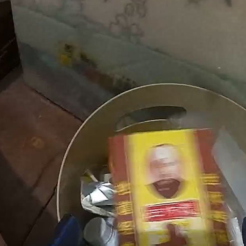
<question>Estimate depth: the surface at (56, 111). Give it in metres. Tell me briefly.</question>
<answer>It's 0.432 m away.</answer>
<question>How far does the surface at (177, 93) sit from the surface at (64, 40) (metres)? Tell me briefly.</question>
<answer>Approximately 0.160 m.</answer>
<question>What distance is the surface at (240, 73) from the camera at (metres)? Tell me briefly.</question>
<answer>Roughly 0.201 m.</answer>
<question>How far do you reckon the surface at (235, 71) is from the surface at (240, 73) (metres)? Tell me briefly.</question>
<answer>About 0.005 m.</answer>
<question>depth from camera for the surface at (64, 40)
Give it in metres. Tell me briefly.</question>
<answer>That's 0.286 m.</answer>
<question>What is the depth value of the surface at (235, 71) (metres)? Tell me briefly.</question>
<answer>The camera is 0.201 m from the surface at (235, 71).</answer>
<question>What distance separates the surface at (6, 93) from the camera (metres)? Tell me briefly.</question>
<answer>0.438 m.</answer>
